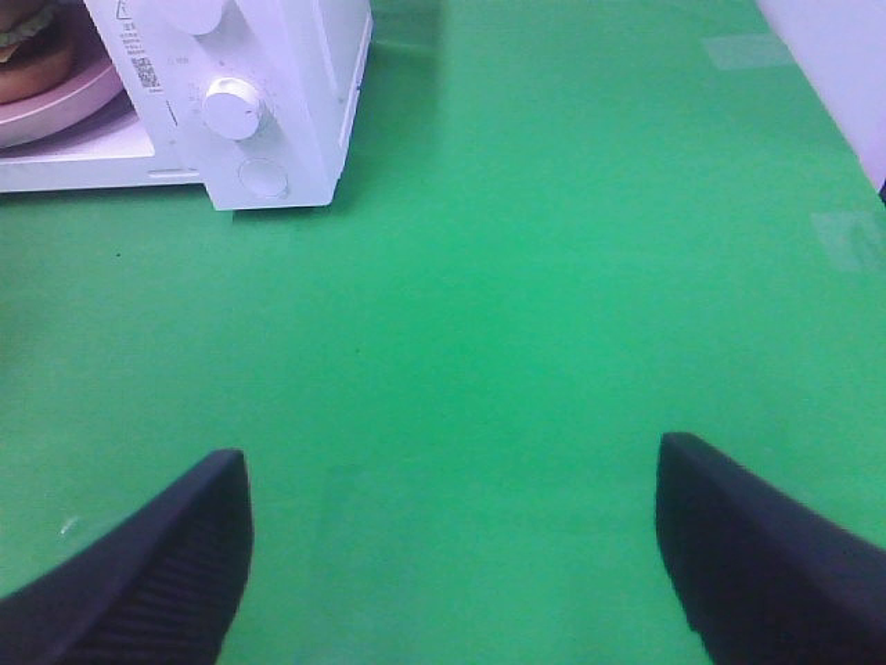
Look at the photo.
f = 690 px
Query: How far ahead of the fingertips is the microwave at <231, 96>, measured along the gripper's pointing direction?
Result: Roughly 36.2 cm ahead of the tips.
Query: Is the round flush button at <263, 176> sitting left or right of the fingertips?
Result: The answer is left.
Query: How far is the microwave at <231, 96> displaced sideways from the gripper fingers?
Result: Approximately 12.9 cm to the left.
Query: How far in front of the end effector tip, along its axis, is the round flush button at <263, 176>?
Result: Close to 40.8 cm.
